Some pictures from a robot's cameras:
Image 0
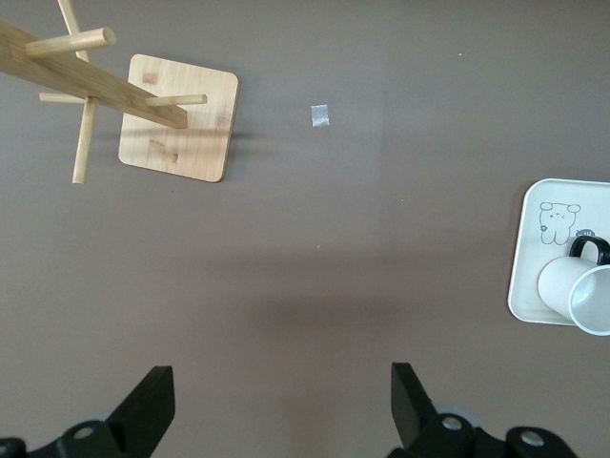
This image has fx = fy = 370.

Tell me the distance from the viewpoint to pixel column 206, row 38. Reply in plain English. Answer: Depth: 0.533 metres.
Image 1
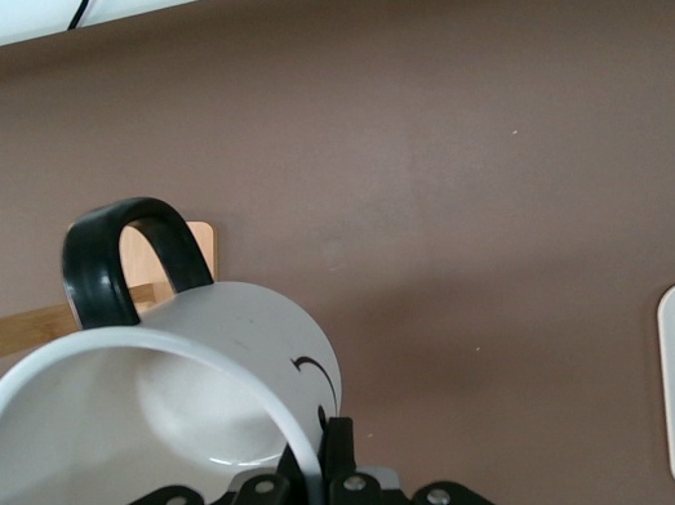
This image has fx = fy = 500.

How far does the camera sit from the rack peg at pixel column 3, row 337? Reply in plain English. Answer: Roughly 0.327 metres.
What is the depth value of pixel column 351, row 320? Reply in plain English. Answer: Its depth is about 0.518 metres.
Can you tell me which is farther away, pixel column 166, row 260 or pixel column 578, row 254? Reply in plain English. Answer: Pixel column 578, row 254, I'd say.
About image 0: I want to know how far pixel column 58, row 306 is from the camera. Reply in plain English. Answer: Pixel column 58, row 306 sits about 0.603 metres away.
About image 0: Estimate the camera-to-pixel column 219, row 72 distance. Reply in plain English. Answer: 0.534 metres or so.
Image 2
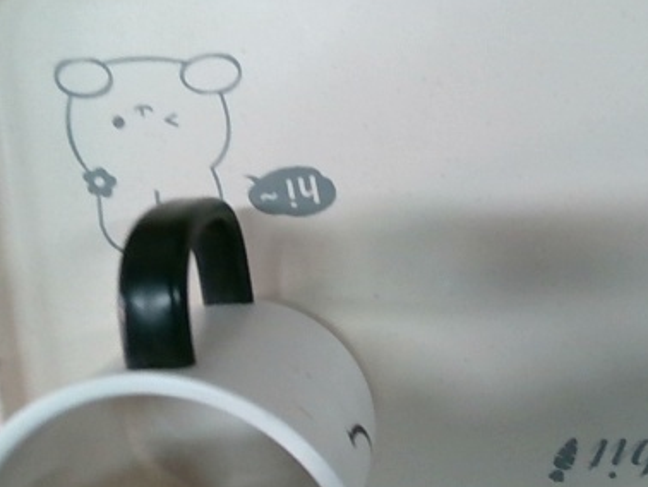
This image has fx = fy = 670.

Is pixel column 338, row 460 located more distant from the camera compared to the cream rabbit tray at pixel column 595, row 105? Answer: no
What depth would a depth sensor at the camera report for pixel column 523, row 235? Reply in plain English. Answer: Pixel column 523, row 235 sits about 0.212 metres away.
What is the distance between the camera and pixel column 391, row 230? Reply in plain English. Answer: It's roughly 0.216 metres from the lens.
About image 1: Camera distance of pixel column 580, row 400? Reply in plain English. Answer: Close to 0.495 metres.
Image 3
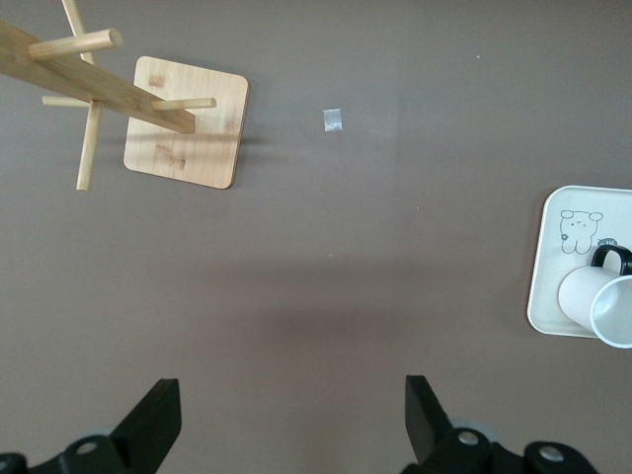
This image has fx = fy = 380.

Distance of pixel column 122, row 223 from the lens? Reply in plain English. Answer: Approximately 0.577 metres.
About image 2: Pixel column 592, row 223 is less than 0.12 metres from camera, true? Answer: no
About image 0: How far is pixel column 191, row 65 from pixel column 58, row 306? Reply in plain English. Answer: Around 0.443 metres.
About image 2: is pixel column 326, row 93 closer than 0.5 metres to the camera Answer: yes
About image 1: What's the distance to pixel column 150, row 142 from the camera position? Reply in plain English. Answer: The depth is 0.534 metres.
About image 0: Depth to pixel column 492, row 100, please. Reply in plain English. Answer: Its depth is about 0.529 metres.
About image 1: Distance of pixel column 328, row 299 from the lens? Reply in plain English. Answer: The depth is 0.520 metres.
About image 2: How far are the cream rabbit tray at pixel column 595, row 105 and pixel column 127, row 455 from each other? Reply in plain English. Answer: Somewhere around 0.189 metres.
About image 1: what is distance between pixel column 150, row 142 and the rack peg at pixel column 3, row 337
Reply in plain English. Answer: Somewhere around 0.269 metres.
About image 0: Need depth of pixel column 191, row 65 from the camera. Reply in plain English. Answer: Its depth is about 0.535 metres.
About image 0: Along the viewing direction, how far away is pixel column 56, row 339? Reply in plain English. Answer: Approximately 0.612 metres.
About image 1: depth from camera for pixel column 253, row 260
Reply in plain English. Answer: The depth is 0.527 metres.
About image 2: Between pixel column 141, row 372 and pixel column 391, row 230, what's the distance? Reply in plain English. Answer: Roughly 0.099 metres.
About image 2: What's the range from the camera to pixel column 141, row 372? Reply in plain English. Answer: About 0.146 metres.
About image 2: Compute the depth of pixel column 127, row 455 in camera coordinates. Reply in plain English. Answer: Approximately 0.223 metres.
